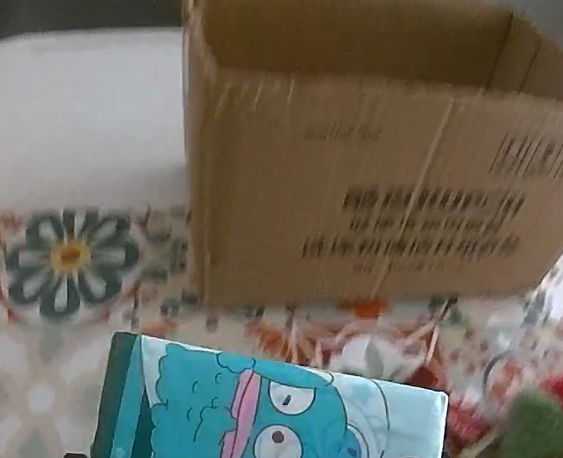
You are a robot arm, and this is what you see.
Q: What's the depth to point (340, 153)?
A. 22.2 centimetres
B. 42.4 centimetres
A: A
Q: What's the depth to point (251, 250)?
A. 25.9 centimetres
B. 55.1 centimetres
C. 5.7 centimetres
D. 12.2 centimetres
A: A
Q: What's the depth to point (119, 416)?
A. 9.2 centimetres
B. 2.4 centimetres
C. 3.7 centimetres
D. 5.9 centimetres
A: A
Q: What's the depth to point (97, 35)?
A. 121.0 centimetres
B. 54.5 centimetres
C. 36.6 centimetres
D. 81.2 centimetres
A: B
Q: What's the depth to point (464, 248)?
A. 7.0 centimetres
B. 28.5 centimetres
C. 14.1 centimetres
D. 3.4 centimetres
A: B
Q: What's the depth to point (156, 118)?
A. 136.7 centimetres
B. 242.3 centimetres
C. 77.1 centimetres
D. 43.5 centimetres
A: D
